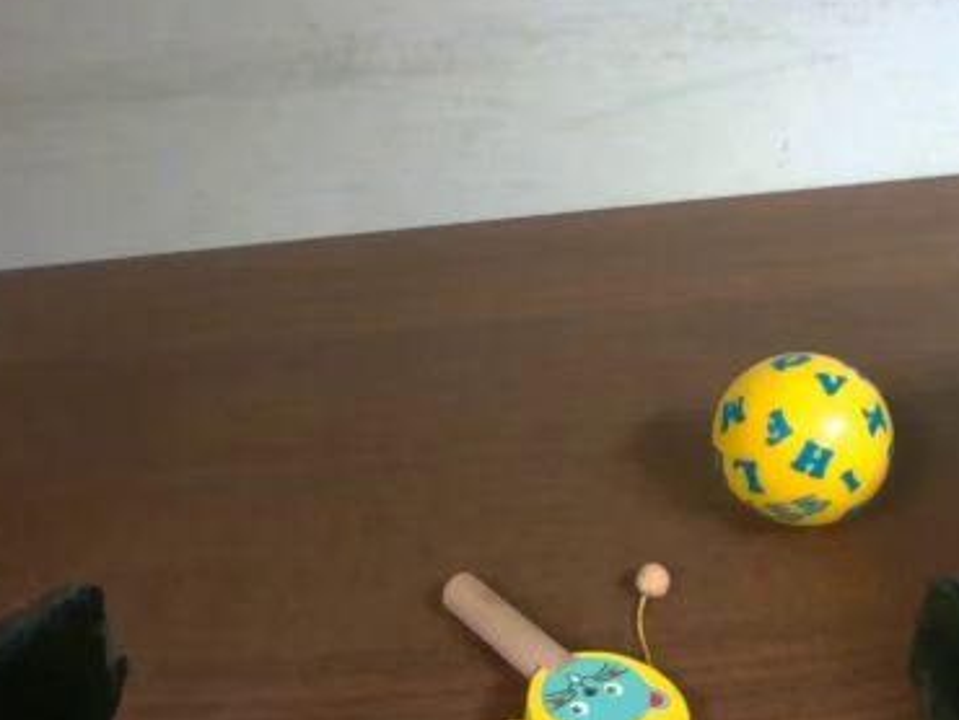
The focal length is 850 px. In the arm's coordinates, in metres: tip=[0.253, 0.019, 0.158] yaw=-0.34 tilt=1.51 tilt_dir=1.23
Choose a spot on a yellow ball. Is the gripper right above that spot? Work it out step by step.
Yellow ball: at (799, 428)
Going straight down, the gripper lands: below the picture
Gap right in the picture ≈ 0.089 m
Gap up in the picture ≈ 0.187 m
Picture right, in the arm's axes = (cos(yaw), sin(yaw)) = (cos(-0.34), sin(-0.34)) = (0.943, -0.333)
Picture up, in the arm's axes = (-sin(yaw), cos(yaw)) = (0.333, 0.943)
Move = gap right × picture right + gap up × picture up = 0.089 × (0.943, -0.333) + 0.187 × (0.333, 0.943) = (0.146, 0.147) m
New position = tip + move = (0.253, 0.019) + (0.146, 0.147) = (0.399, 0.166) m
Distance to move = √(0.146² + 0.147²) = 0.207 m
Lined up (within 0.02 m)? 0.207 ≥ 0.02, so no
